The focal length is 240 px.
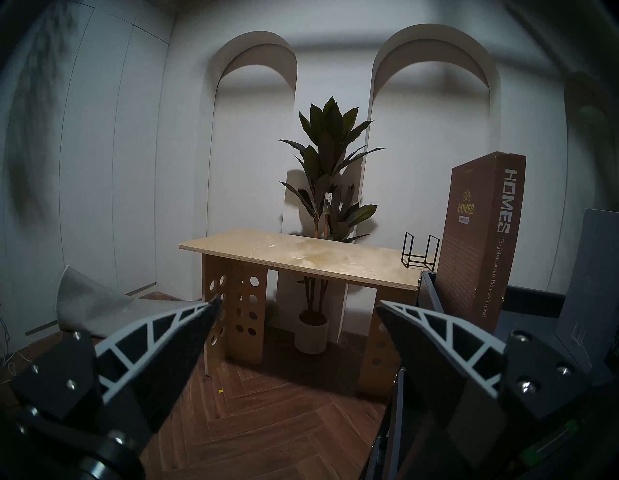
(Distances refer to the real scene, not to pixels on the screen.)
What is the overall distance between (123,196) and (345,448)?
2116 millimetres

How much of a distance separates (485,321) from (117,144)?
2.15m

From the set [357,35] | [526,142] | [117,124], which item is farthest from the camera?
[117,124]

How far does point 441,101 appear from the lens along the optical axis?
4.593 feet

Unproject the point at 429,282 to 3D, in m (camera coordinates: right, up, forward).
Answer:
(0.235, -0.082, 0.423)

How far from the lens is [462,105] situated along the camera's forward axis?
1.36m

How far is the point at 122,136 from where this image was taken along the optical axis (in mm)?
1520

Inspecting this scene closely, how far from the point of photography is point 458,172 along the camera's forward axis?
368 millimetres

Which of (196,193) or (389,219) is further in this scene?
(196,193)

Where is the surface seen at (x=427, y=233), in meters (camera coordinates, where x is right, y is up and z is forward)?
(0.839, 0.035, 1.549)

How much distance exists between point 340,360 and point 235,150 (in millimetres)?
1737

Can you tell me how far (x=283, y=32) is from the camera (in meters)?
1.44

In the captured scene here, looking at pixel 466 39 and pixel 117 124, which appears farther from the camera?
pixel 117 124

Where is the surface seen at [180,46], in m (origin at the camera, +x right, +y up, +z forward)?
(-1.027, 1.590, 1.648)

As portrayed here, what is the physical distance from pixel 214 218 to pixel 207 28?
1562 mm

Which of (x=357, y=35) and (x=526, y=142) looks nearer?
(x=526, y=142)

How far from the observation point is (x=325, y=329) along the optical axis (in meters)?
1.48

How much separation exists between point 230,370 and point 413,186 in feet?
5.31

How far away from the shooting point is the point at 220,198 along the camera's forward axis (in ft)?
6.51

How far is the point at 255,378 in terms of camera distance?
1234 millimetres

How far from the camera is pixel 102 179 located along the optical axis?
4.753 ft

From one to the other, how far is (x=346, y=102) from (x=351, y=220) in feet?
2.42

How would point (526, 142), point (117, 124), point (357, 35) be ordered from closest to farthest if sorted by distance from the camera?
point (526, 142), point (357, 35), point (117, 124)
